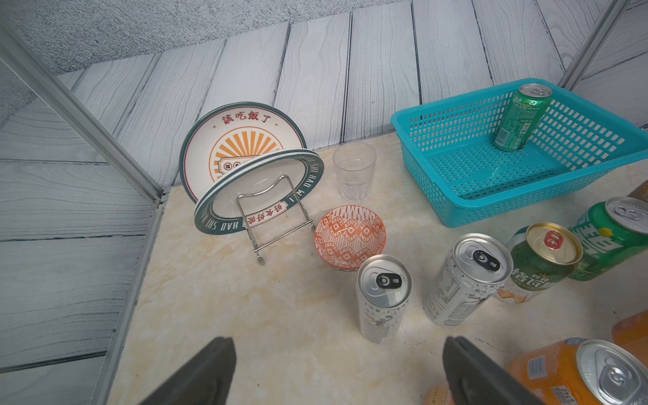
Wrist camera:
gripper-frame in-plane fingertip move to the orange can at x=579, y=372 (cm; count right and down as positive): 20.9, 10.8
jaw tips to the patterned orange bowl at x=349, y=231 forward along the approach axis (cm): 28.8
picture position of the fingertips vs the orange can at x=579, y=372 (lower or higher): higher
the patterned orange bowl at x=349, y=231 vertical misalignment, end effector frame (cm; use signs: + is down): 12.2
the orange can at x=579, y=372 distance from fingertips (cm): 24.0
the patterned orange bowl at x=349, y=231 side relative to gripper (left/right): right
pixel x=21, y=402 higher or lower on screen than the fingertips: lower
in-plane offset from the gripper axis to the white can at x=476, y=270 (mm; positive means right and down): 140, 57
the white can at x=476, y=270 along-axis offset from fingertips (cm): 11.1
